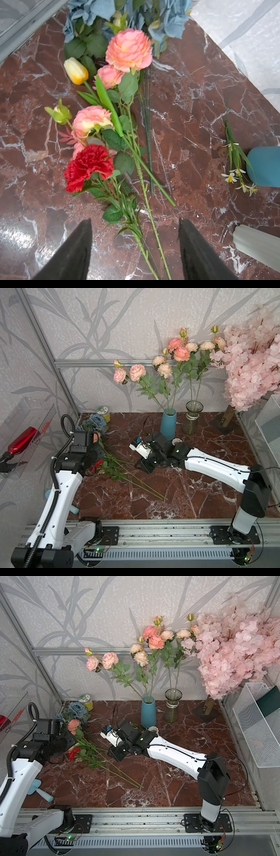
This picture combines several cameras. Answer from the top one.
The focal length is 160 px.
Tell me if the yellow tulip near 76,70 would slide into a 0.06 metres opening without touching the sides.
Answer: Yes.
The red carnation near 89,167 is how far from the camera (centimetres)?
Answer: 20 centimetres.
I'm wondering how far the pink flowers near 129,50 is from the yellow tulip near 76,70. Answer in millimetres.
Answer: 105 millimetres.
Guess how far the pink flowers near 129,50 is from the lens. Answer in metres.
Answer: 0.23 metres.
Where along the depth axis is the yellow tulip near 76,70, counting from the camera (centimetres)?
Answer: 28 centimetres.
